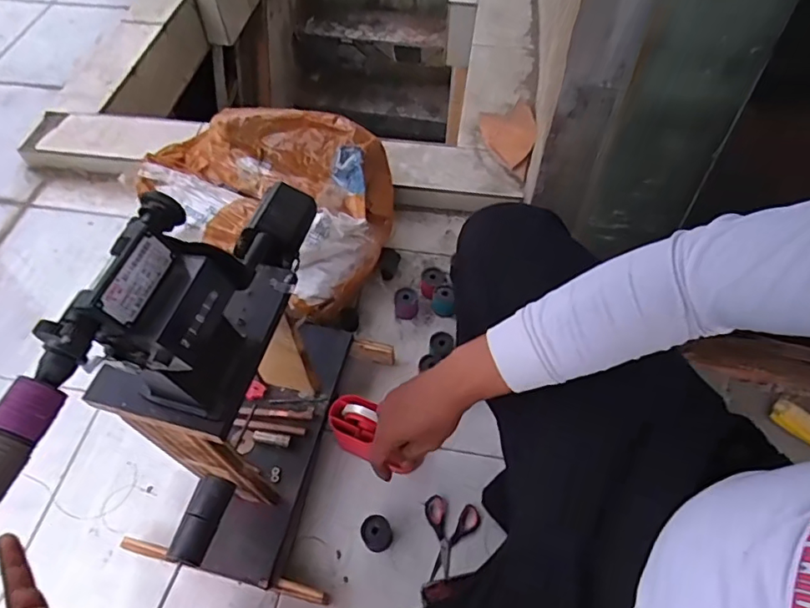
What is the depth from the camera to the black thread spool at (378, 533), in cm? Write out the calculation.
Edge pixels: (376, 514), (376, 553)
Real size across the line of sight ≈ 5.7 cm
Size in the image = 553 − 514 = 39 px
Focal length ≈ 530 px
Distance from the camera = focal length × real size ÷ size in the image = 530 × 5.7 ÷ 39 = 77.5 cm
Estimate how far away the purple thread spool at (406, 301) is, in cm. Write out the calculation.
Edge pixels: (406, 286), (406, 320)
Real size across the line of sight ≈ 6.2 cm
Size in the image = 320 − 286 = 34 px
Distance from the camera = focal length × real size ÷ size in the image = 530 × 6.2 ÷ 34 = 96.6 cm
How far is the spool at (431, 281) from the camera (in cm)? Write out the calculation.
Edge pixels: (431, 266), (431, 299)
Real size across the line of sight ≈ 6.4 cm
Size in the image = 299 − 266 = 33 px
Distance from the camera = focal length × real size ÷ size in the image = 530 × 6.4 ÷ 33 = 102.8 cm
